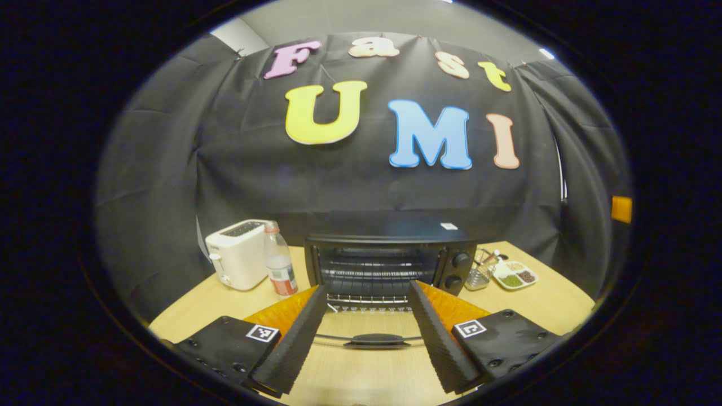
**How far would I have to move to get from the surface at x=405, y=189 to the surface at x=405, y=164 in a straight line?**
Close to 11 cm.

**What's the difference between how far the surface at x=475, y=159 is and how far the surface at x=290, y=328 is from the camera?**
The gap is 55 cm.

**Report the depth value at the surface at x=267, y=149.**
62 cm, roughly.

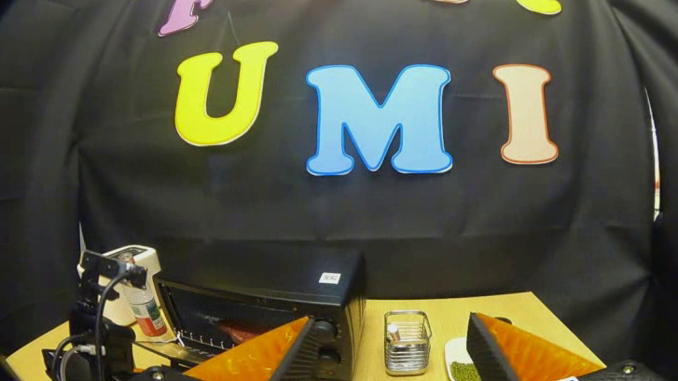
**How far would I have to move to get from the surface at x=129, y=197 to the surface at x=518, y=146 in a straight line?**
Close to 106 cm.

**Report the depth value at the surface at x=472, y=43.**
62 cm, roughly.

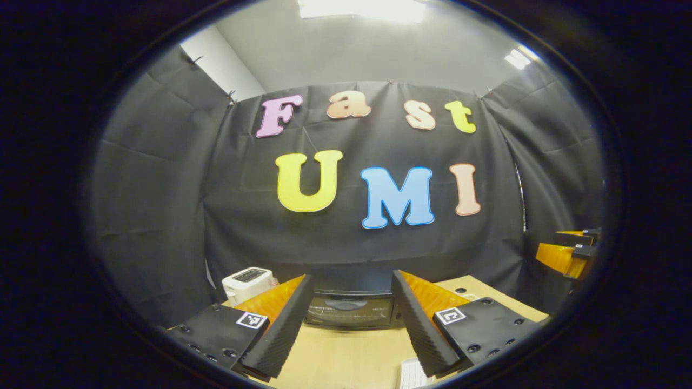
**How far would I have to move to get from the surface at x=245, y=264 to the surface at x=403, y=177 in a straight line?**
Close to 102 cm.

**Report the depth value at the surface at x=275, y=233.**
82 cm, roughly.

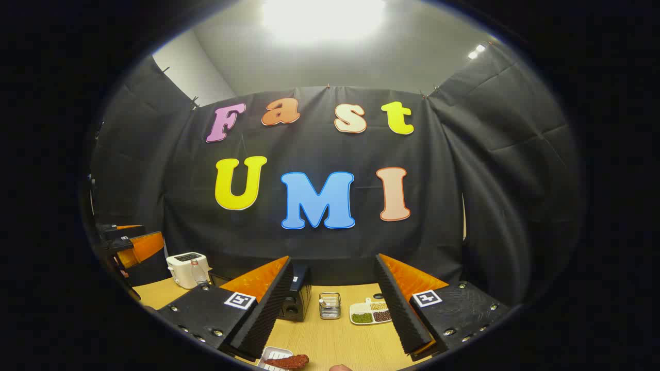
**How far would I have to move to get from the surface at x=368, y=185 to the surface at x=304, y=251 in a straight line?**
Close to 46 cm.

**Report the depth value at the surface at x=248, y=98.**
90 cm, roughly.

